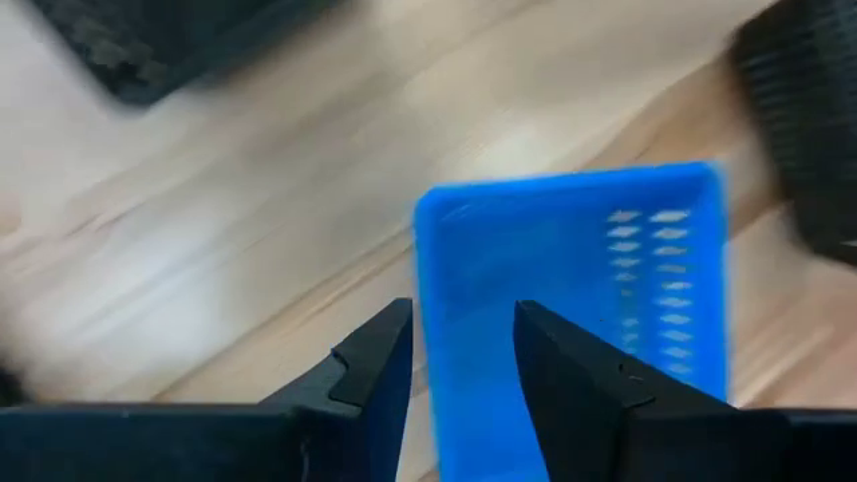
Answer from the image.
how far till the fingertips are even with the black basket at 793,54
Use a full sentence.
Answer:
The along-axis distance from the fingertips to the black basket at 793,54 works out to 0.114 m.
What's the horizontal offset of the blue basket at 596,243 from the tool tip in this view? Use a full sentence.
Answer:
To be in line with the blue basket at 596,243, the fingertips should slide 0.069 m right.
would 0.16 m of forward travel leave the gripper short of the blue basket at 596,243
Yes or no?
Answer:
No.
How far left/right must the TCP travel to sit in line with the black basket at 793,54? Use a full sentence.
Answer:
Lining my fingers up with the black basket at 793,54 takes a sideways move of 0.151 m right.
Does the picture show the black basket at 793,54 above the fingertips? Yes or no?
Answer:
Yes.
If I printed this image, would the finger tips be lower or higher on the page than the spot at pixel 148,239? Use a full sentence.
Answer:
In the image, the finger tips appear lower than the spot at pixel 148,239.
